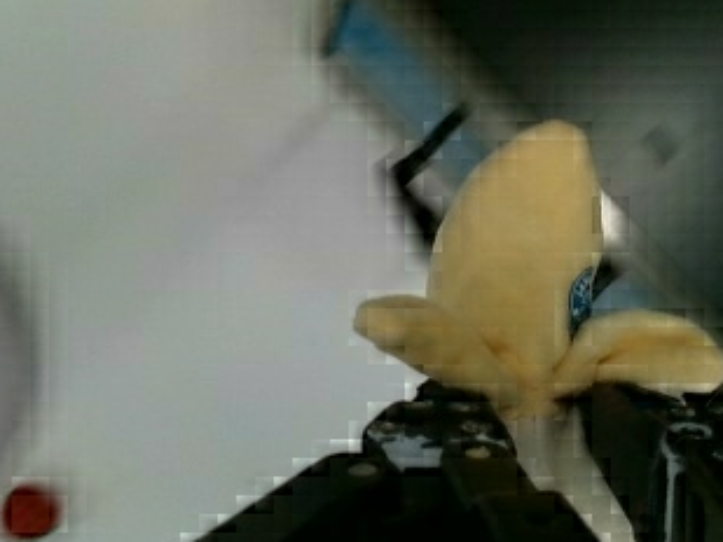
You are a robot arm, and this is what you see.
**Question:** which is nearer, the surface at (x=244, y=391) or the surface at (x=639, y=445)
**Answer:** The surface at (x=639, y=445) is nearer.

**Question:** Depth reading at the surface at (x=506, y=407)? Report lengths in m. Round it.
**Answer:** 0.15 m from the camera.

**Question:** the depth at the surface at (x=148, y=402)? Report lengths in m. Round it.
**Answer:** Approximately 0.52 m.

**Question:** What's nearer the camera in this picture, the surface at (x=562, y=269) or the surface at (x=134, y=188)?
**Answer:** The surface at (x=562, y=269) is closer to the camera.

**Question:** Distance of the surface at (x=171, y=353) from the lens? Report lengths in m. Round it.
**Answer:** 0.52 m, roughly.

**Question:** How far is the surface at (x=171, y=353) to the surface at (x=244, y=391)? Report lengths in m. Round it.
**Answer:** I'd say 0.06 m.

